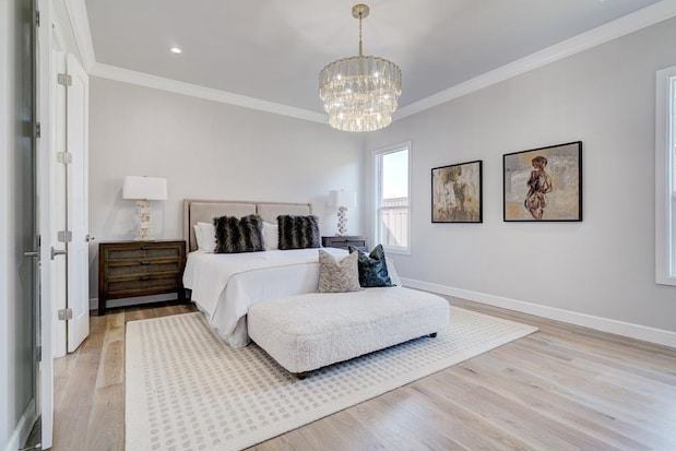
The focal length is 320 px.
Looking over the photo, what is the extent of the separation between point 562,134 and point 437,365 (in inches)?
112

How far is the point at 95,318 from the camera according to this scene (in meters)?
3.63

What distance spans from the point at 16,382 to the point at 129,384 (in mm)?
701

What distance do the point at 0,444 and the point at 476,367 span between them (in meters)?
2.65

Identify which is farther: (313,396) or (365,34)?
(365,34)

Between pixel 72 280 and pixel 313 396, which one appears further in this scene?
pixel 72 280

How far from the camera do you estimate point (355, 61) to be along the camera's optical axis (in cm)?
279

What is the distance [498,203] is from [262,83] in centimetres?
351

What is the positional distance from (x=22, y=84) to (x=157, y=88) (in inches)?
122

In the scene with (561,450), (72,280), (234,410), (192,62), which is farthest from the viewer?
(192,62)

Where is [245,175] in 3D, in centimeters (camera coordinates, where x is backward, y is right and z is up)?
(-501, -144, 78)

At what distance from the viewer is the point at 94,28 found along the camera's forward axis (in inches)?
127

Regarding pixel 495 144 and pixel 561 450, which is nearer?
pixel 561 450

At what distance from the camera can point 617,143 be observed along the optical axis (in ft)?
10.1

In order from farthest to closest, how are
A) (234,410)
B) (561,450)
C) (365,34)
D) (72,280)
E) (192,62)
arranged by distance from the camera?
(192,62) → (365,34) → (72,280) → (234,410) → (561,450)

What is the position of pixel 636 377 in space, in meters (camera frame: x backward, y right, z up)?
(-2.24, 2.09, -1.06)

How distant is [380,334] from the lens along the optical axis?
249cm

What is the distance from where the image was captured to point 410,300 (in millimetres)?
2813

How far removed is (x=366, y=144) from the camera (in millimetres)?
6265

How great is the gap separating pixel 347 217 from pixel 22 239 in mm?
4821

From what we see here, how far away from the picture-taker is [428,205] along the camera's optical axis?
16.4ft

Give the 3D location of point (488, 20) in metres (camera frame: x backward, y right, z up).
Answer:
(-3.01, 1.41, 1.92)

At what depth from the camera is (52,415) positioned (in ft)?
5.52
